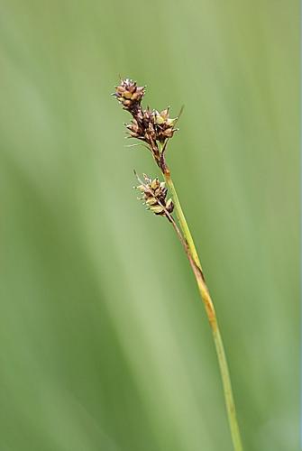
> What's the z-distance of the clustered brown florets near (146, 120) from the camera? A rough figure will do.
0.19 meters
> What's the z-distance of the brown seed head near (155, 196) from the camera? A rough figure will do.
0.19 meters
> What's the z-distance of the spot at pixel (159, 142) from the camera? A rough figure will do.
0.19 meters
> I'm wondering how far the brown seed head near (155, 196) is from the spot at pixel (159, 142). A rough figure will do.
0.01 meters
